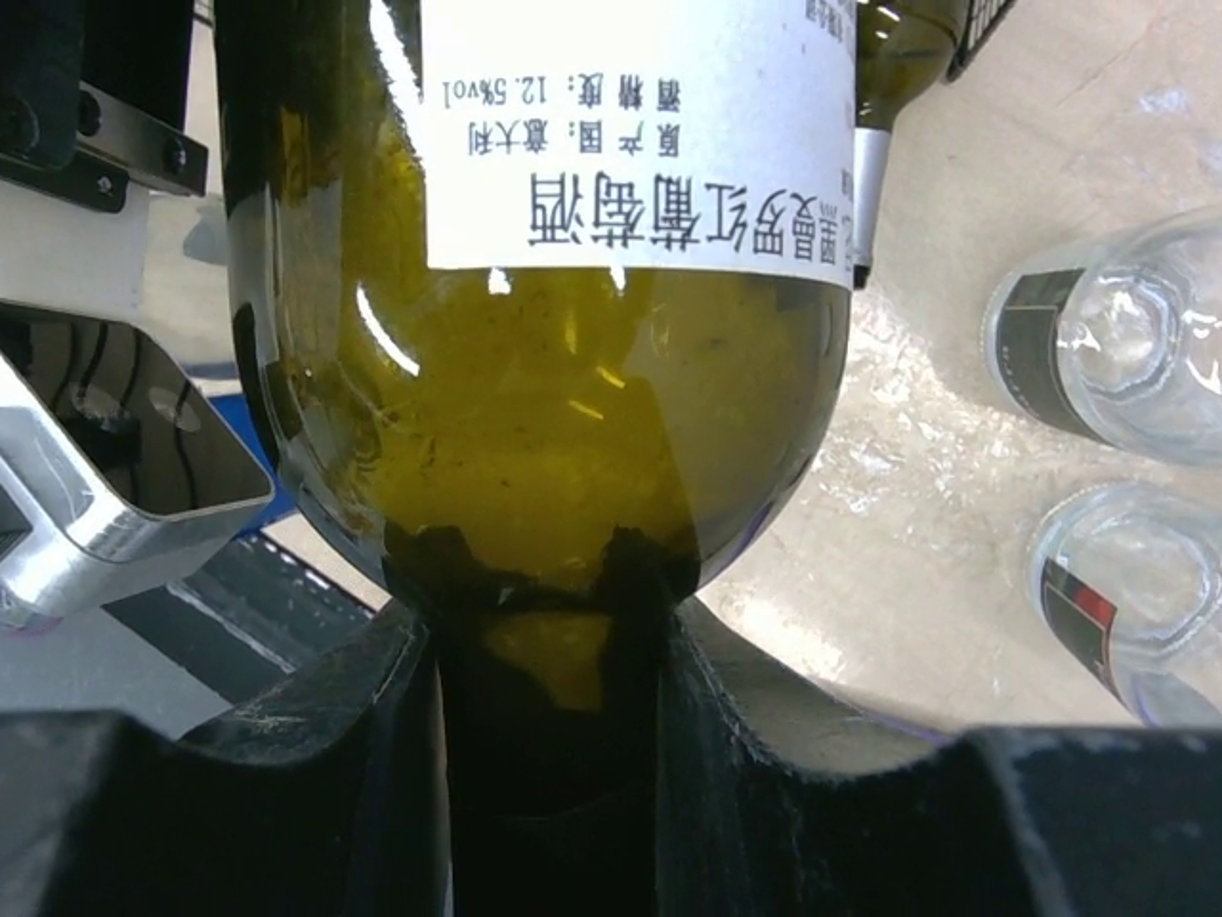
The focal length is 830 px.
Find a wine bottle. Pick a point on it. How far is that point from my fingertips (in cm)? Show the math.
Where the fingertips would meet: pixel (546, 617), depth ~ 14.8 cm
Wine bottle: pixel (539, 211), depth ~ 8.7 cm
Forward = object depth - fingertip depth = 8.7 - 14.8 = -6.1 cm
Right of the fingertips ~ 0.0 cm
Down from the fingertips ~ -5.3 cm
Distance = sqrt(forward**2 + right**2 + down**2) = sqrt((-6.1)**2 + 0.0**2 + (-5.3)**2) = 8.1 cm
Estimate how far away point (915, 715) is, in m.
0.46
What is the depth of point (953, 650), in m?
0.45
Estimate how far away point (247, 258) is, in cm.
10.4
